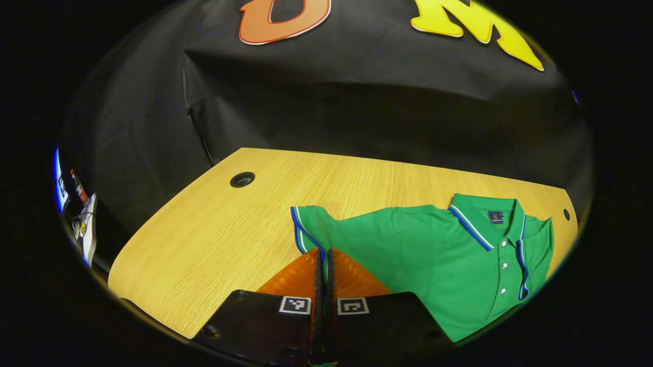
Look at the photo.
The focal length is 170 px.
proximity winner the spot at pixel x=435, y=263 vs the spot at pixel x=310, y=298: The spot at pixel x=310, y=298
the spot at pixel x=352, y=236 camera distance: 17.7 centimeters
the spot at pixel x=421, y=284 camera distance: 11.7 centimeters
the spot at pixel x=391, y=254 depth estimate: 15.5 centimeters
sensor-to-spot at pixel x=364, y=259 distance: 15.2 centimeters
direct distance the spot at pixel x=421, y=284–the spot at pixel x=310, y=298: 13.0 centimeters
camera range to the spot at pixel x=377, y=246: 16.5 centimeters
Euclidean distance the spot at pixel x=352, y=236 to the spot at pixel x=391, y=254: 5.0 centimeters
